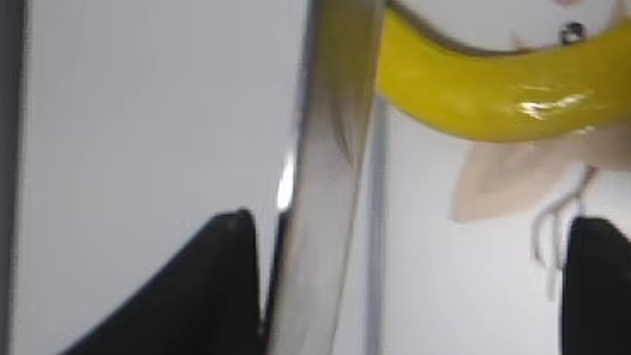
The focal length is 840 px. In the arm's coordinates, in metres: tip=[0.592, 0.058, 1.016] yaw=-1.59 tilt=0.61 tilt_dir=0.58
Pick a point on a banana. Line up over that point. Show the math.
Banana: pixel (540, 95)
Where the gripper would land: (618, 212)
Error right in the image ≈ -0.023 m
Error up in the image ≈ 0.045 m
Image right, in the arm's axes = (cos(yaw), sin(yaw)) = (cos(-1.59), sin(-1.59)) = (-0.019, -1.000)
Image up, in the arm's axes = (-sin(yaw), cos(yaw)) = (1.000, -0.019)
Move = error right * image right + error up * image up = -0.023 * (-0.019, -1.000) + 0.045 * (1.000, -0.019) = (0.045, 0.022) m
Target = tip + move = (0.592, 0.058) + (0.045, 0.022) = (0.637, 0.080) m
Distance to move = sqrt(0.045^2 + 0.022^2) = 0.050 m
Already lined up (within 0.02 m)? 0.050 >= 0.02, so no
